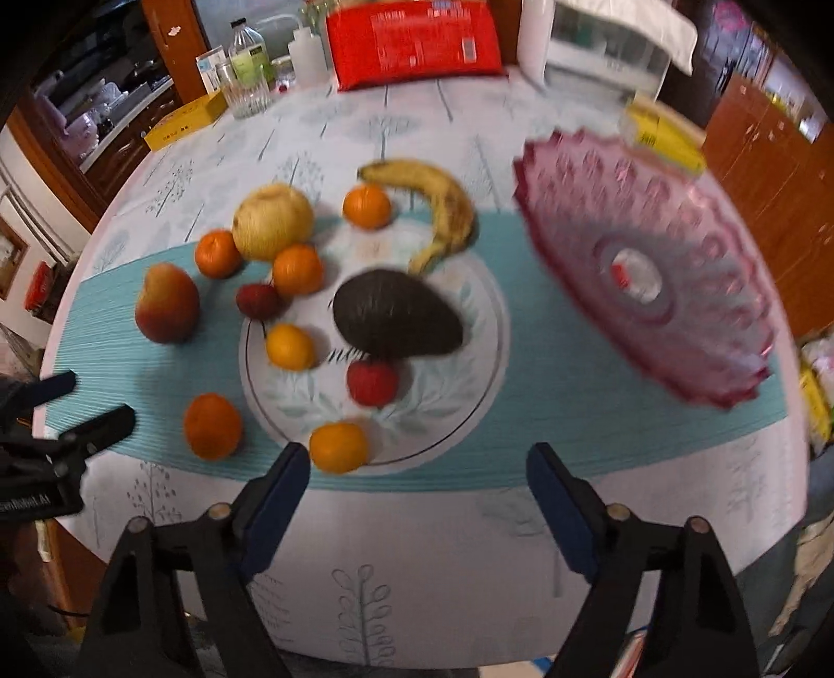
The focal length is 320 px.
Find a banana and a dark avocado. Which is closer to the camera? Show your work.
Banana: at (453, 210), depth ≈ 23.0 cm
Dark avocado: at (386, 312), depth ≈ 17.6 cm
Compare the depths: 17.6 < 23.0
Closer: dark avocado
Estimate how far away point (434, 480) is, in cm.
18.9
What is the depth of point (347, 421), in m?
0.203
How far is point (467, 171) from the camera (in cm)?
28.7
